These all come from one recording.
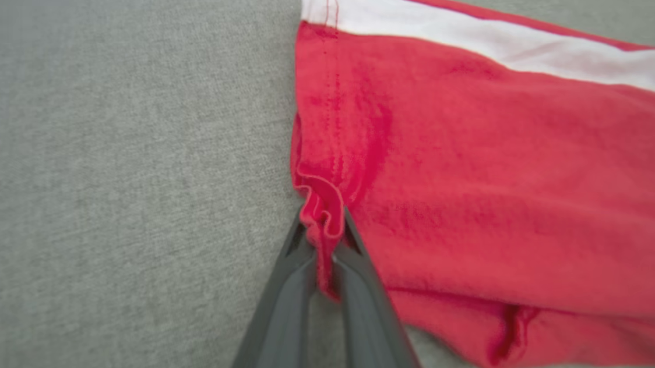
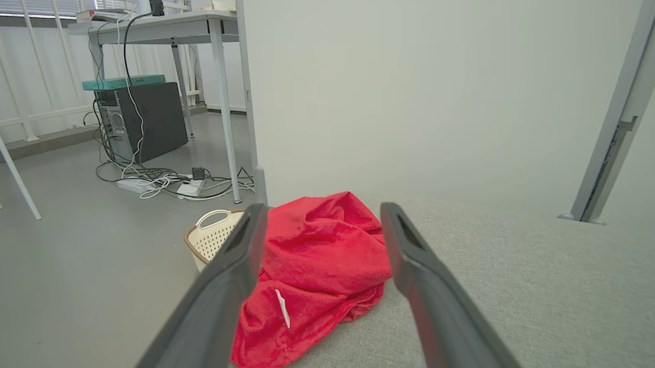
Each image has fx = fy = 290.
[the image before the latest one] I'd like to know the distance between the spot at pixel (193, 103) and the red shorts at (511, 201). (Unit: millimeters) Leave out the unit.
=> 128
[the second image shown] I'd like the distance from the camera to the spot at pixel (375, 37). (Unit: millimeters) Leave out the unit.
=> 760
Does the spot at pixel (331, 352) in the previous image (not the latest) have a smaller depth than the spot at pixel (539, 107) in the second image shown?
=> yes
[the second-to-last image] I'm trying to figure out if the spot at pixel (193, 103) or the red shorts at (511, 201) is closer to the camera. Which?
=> red shorts at (511, 201)
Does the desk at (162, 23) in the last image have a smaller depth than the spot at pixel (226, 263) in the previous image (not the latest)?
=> no
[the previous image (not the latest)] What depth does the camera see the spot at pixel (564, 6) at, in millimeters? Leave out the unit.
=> 198
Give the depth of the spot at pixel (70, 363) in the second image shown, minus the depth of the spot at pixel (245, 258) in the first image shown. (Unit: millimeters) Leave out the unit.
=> 512
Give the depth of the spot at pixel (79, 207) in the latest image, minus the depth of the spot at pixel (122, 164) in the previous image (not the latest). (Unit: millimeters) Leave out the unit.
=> 1195
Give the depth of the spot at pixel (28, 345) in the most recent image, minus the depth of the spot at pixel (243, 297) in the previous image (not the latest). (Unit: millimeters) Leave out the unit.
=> 552
